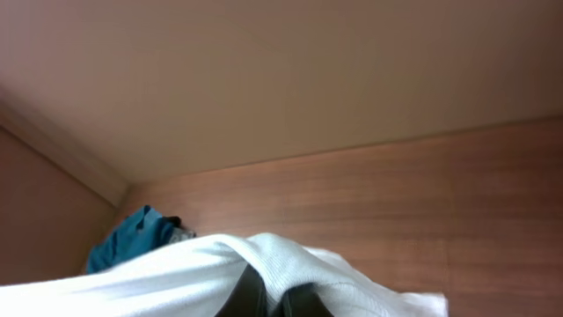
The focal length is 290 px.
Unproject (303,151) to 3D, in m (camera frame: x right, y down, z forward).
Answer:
(0.076, -0.017, 0.872)

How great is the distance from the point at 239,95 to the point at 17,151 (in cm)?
76.6

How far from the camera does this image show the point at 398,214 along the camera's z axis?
64.1 centimetres

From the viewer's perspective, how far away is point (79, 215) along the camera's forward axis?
1.028 metres

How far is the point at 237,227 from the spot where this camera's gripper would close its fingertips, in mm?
737

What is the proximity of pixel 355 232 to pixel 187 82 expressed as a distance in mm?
551

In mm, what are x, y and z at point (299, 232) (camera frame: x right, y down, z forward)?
(52, 188, 713)

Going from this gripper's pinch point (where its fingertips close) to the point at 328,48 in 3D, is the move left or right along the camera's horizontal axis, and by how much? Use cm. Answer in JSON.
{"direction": "right", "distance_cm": 10.5}

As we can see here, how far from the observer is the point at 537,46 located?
1.759ft

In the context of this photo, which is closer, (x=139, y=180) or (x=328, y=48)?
(x=328, y=48)

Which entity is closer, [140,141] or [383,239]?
[383,239]

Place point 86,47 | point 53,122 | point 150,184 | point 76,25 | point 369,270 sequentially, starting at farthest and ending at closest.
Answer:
point 150,184 > point 53,122 > point 86,47 > point 76,25 > point 369,270

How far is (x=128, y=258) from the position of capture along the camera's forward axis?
0.756 m

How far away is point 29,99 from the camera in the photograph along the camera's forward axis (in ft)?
2.819

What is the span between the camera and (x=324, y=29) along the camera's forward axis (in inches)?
22.42

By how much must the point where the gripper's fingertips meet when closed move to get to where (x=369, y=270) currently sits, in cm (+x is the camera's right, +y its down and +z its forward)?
(18.9, 19.9, 49.4)

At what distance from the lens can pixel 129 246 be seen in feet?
2.589

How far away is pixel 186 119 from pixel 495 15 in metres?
0.746

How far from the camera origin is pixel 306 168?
842 mm

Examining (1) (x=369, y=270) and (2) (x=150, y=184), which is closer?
(1) (x=369, y=270)

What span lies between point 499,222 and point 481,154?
0.568 ft

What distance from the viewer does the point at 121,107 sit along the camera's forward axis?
83.3cm

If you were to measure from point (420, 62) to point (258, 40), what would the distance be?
0.345m

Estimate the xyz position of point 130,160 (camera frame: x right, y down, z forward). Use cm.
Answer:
(-54.7, 1.1, 104.9)

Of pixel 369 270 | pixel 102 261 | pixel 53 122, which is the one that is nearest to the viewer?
pixel 369 270

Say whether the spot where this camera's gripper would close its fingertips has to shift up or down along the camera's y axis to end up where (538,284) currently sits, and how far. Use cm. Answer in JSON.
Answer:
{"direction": "down", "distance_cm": 17.6}

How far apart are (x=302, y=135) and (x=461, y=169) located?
1.313 ft
